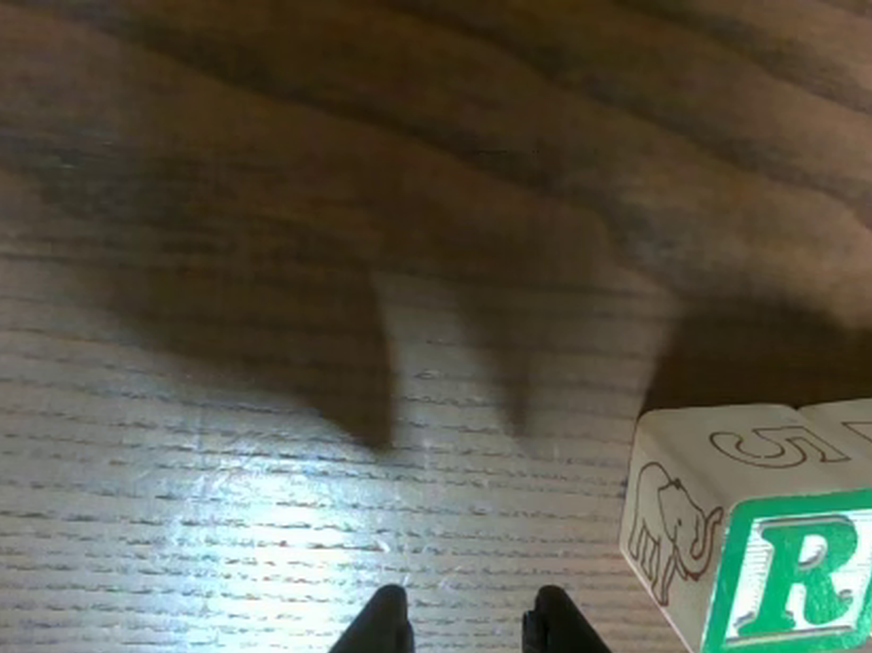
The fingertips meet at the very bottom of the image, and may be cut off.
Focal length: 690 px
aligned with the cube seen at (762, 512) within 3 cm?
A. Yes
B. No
B. No
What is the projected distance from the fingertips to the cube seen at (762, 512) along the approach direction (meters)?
0.007 m
